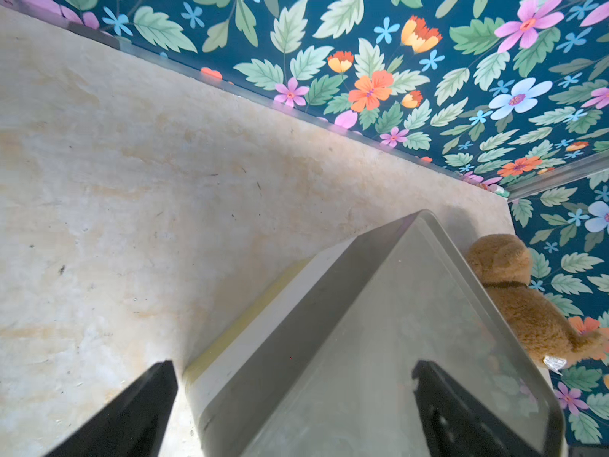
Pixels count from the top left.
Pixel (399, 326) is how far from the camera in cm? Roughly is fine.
16 cm from the camera.
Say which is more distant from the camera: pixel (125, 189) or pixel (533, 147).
Pixel (533, 147), I'd say.
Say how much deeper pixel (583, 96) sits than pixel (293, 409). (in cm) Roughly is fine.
Estimated 35 cm.
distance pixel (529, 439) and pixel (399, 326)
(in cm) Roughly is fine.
roughly 15 cm
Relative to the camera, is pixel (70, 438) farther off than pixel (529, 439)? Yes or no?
no
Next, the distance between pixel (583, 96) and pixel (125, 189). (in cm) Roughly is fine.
Close to 76 cm.
